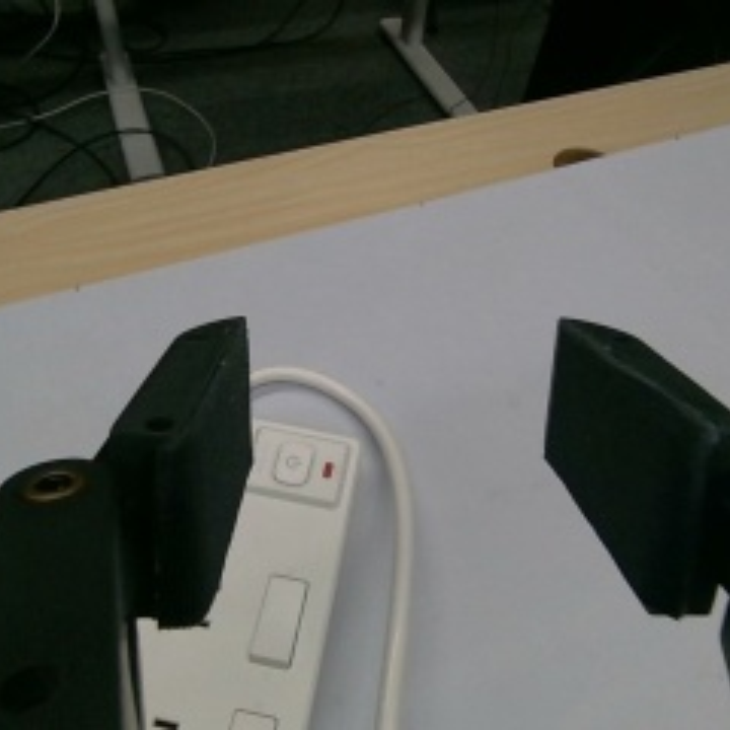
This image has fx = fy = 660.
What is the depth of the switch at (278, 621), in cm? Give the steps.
Physical size ≈ 2.8 cm
Endpoints: (267, 665), (289, 580)
Size in the image = sqrt((289 - 267)^2 + (665 - 580)^2) = 88 px
Depth = focal length * physical size / size in the image = 660 * 2.8 / 88 = 21.0 cm
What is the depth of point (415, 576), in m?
0.259
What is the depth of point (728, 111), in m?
0.516
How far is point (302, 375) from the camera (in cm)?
30.4
